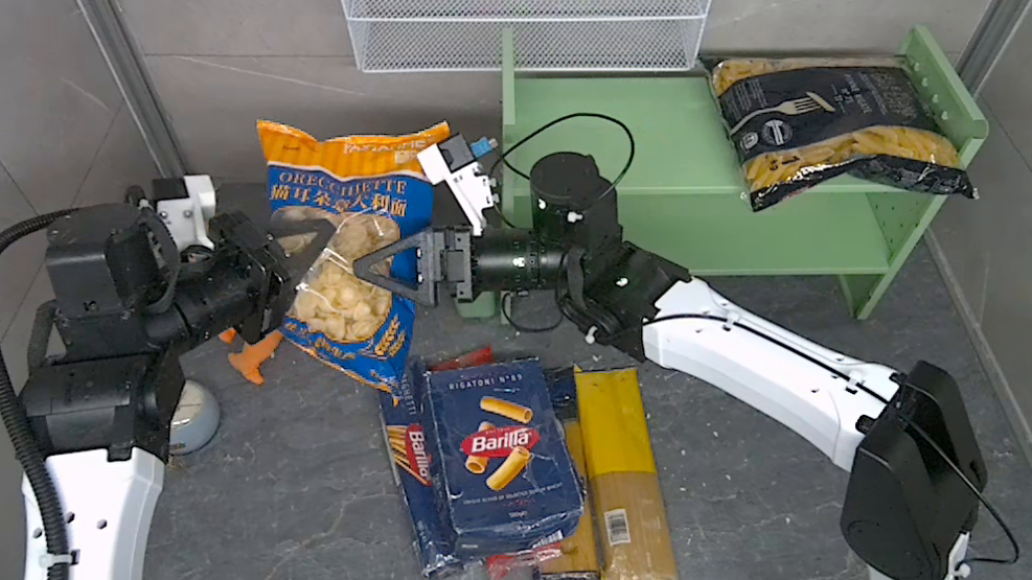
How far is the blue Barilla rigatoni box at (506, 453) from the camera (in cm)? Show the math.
Endpoints: (489, 359), (523, 547)
Physical span ≈ 21.2 cm
Apparent span = √((523 − 489)² + (547 − 359)²) = 191 px
Focal length ≈ 760 px
Depth = focal length × physical span / apparent span = 760 × 21.2 / 191 = 84.4 cm
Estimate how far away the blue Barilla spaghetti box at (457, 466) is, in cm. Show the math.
Endpoints: (457, 375), (457, 558)
Physical span ≈ 20.0 cm
Apparent span = 558 − 375 = 183 px
Depth = focal length × physical span / apparent span = 760 × 20.0 / 183 = 83.1 cm
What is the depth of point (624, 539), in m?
0.836
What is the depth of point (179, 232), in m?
0.612
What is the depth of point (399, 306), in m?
0.681
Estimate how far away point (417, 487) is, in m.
0.875
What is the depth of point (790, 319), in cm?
106.9
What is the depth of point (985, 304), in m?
1.109
